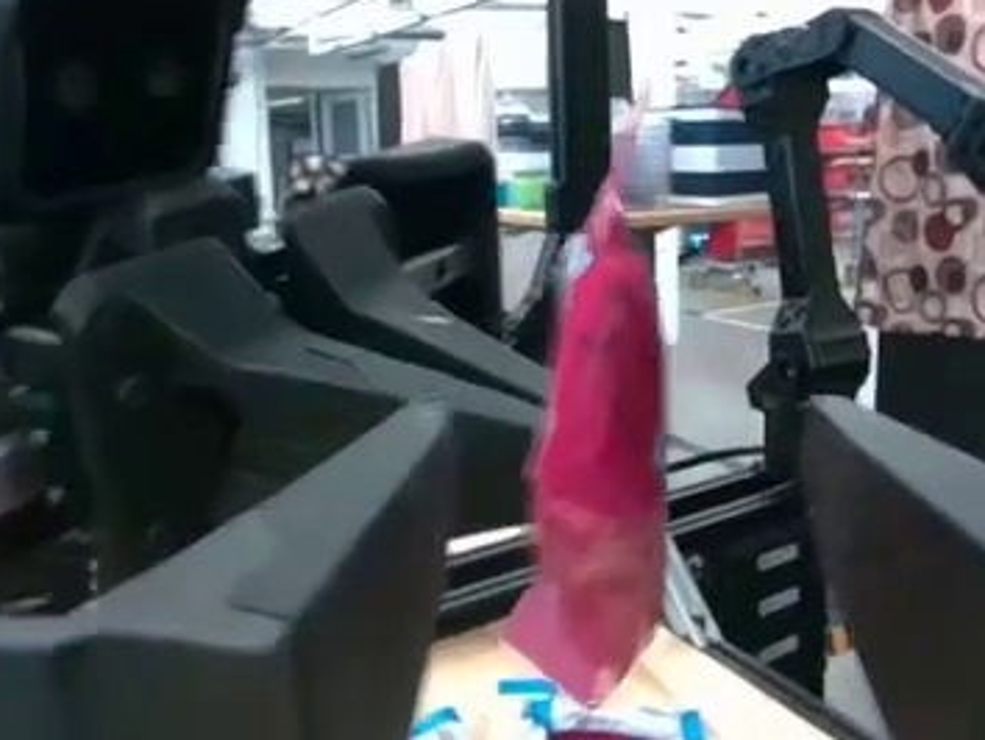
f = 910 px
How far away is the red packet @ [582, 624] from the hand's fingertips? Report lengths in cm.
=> I'd put it at 2.4 centimeters.
